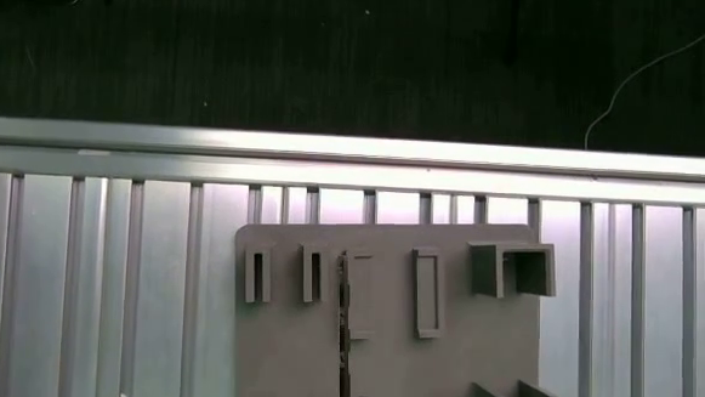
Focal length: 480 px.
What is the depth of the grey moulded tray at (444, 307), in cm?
33.4
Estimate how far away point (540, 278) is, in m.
0.311
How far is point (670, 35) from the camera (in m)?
1.251
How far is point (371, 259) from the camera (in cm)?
31.9
